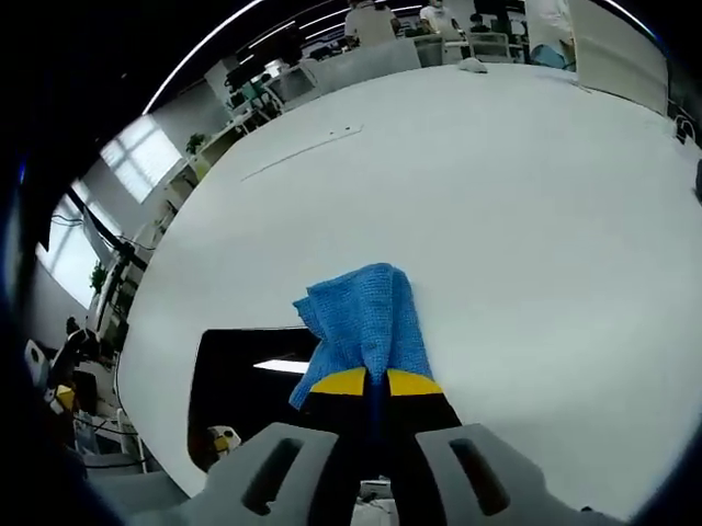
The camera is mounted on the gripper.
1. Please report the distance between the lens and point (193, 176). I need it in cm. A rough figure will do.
338 centimetres.
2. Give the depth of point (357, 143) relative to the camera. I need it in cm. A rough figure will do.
33 centimetres.
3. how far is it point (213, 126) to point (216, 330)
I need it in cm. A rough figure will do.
583 centimetres.
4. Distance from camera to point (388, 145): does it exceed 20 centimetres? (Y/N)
Y.
